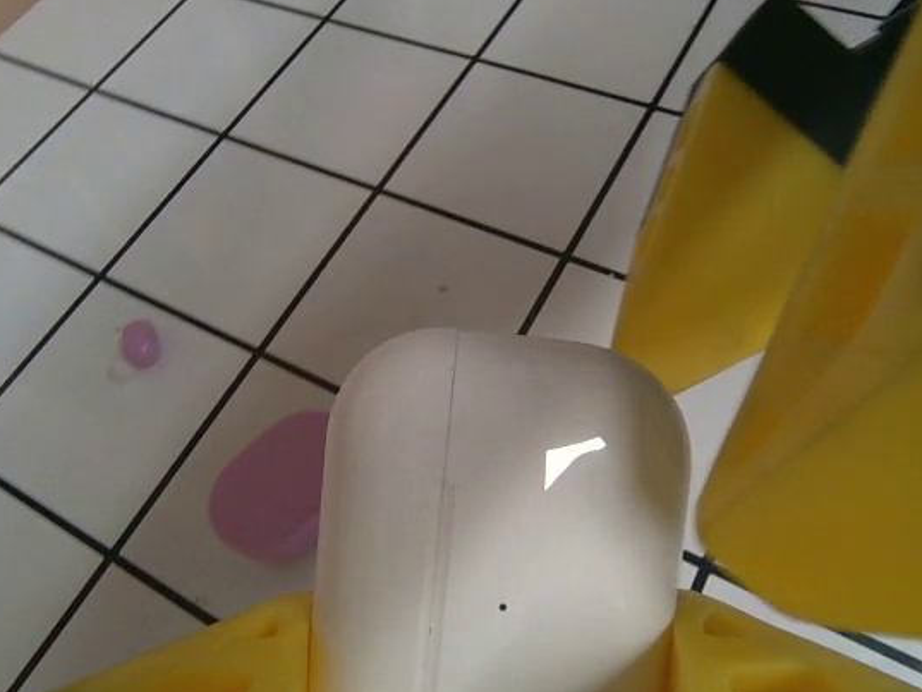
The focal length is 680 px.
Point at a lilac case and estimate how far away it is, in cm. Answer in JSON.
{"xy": [273, 488], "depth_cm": 24.1}
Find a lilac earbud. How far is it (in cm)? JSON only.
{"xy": [139, 342], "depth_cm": 29.8}
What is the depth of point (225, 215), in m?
0.335
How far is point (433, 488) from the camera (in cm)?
7.3
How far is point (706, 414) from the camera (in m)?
0.259
